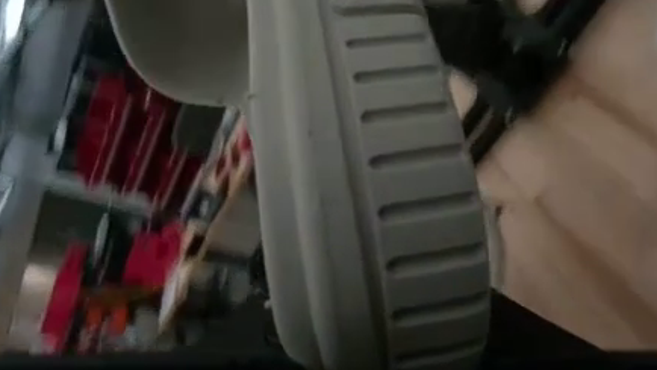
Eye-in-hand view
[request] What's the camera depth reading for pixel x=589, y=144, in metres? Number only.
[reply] 0.57
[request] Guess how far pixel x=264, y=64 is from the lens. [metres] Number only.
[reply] 0.06
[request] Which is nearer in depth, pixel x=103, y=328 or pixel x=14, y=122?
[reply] pixel x=103, y=328
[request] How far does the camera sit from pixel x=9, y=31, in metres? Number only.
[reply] 4.67
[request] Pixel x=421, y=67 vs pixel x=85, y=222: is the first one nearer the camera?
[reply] yes
